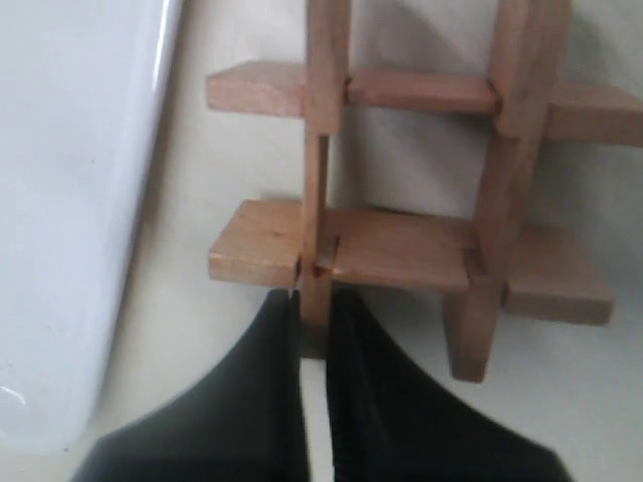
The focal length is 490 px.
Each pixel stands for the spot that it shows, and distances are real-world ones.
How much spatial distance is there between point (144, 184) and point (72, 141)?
0.076 feet

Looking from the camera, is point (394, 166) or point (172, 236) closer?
point (394, 166)

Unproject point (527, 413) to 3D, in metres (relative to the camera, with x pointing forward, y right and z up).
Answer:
(0.127, 0.053, -0.049)

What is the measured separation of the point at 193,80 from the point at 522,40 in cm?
7.6

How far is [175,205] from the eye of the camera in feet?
0.437

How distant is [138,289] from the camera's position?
0.479 ft

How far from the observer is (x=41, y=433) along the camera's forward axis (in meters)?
0.169

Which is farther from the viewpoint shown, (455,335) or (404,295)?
(404,295)

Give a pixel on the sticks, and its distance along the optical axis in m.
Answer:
(422, 90), 0.086 m

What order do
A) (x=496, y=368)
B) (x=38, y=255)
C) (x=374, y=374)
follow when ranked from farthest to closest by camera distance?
(x=38, y=255) > (x=496, y=368) > (x=374, y=374)

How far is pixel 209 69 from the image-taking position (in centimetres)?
11.8

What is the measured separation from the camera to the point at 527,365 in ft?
0.402

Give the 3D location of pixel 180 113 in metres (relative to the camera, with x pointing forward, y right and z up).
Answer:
(0.124, -0.035, 0.026)

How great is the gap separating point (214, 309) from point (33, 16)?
0.289 ft

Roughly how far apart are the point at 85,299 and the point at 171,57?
78 mm

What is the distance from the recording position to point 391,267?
9.6cm

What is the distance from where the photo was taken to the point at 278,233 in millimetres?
108

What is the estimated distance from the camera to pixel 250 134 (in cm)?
12.1
